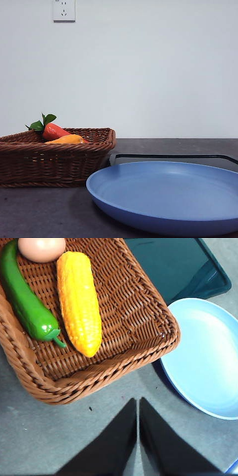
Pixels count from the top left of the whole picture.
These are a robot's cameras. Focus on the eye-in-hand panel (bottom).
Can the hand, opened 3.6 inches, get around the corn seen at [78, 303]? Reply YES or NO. YES
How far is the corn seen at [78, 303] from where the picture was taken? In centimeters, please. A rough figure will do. 29 centimeters
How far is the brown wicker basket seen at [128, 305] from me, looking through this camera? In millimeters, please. 347 millimeters
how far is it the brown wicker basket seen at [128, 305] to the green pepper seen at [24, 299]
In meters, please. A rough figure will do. 0.13 meters
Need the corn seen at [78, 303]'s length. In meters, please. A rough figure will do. 0.13 meters
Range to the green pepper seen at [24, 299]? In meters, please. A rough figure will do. 0.27 meters
